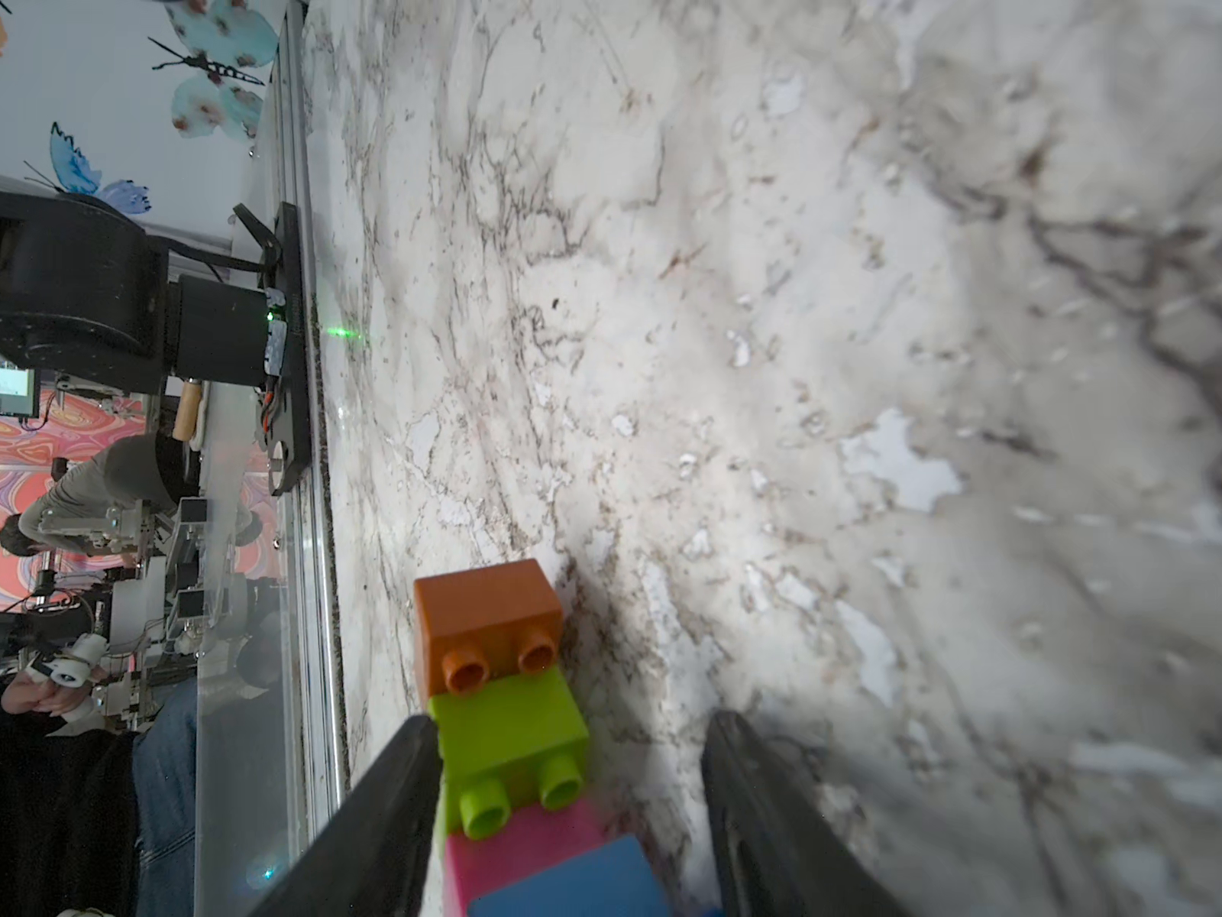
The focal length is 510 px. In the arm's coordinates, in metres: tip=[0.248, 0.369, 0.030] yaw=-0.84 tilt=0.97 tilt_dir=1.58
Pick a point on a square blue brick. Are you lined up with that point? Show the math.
Square blue brick: pixel (603, 883)
Where the gripper would land if lowered vertically: (652, 714)
Gap right in the picture ≈ 0.009 m (measured parallel to the ground, though from here the point appears left of the landing spot)
Gap up in the picture ≈ -0.019 m
Picture right, in the arm's axes = (cos(yaw), sin(yaw)) = (cos(-0.84), sin(-0.84)) = (0.667, -0.745)
Picture up, in the arm's axes = (-sin(yaw), cos(yaw)) = (0.745, 0.667)
Move = gap right × picture right + gap up × picture up = 0.009 × (0.667, -0.745) + (-0.019) × (0.745, 0.667) = (-0.008, -0.019) m
Goal = tip + move = (0.248, 0.369) + (-0.008, -0.019) = (0.240, 0.350) m
Distance to move = √((-0.008)² + (-0.019)²) = 0.021 m
Lined up (within 0.02 m)? 0.021 ≥ 0.02, so no
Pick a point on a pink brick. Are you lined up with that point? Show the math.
Pink brick: pixel (542, 838)
Where the gripper would land if lowered vertically: (652, 714)
Gap right in the picture ≈ -0.008 m
Gap up in the picture ≈ -0.018 m
Picture right, in the arm's axes = (cos(yaw), sin(yaw)) = (cos(-0.84), sin(-0.84)) = (0.667, -0.745)
Picture up, in the arm's axes = (-sin(yaw), cos(yaw)) = (0.745, 0.667)
Move = gap right × picture right + gap up × picture up = -0.008 × (0.667, -0.745) + (-0.018) × (0.745, 0.667) = (-0.019, -0.006) m
Goal = tip + move = (0.248, 0.369) + (-0.019, -0.006) = (0.229, 0.363) m
Distance to move = √((-0.019)² + (-0.006)²) = 0.01992 m
Lined up (within 0.02 m)? 0.01992 < 0.02, so yes
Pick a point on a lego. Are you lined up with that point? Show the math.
Lego: pixel (491, 619)
Where the gripper would land if lowered vertically: (652, 714)
Gap right in the picture ≈ -0.022 m
Gap up in the picture ≈ 0.019 m
Picture right, in the arm's axes = (cos(yaw), sin(yaw)) = (cos(-0.84), sin(-0.84)) = (0.667, -0.745)
Picture up, in the arm's axes = (-sin(yaw), cos(yaw)) = (0.745, 0.667)
Move = gap right × picture right + gap up × picture up = -0.022 × (0.667, -0.745) + 0.019 × (0.745, 0.667) = (-0.001, 0.029) m
Goal = tip + move = (0.248, 0.369) + (-0.001, 0.029) = (0.247, 0.398) m
Distance to move = √((-0.001)² + 0.029²) = 0.029 m
Lined up (within 0.02 m)? 0.029 ≥ 0.02, so no
